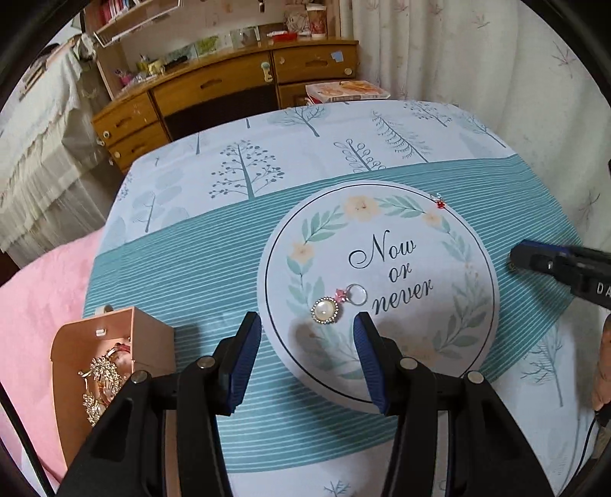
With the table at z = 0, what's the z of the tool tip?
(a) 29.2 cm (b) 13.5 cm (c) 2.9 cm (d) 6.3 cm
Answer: (c)
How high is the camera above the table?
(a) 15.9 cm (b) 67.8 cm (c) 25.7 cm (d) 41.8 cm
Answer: (a)
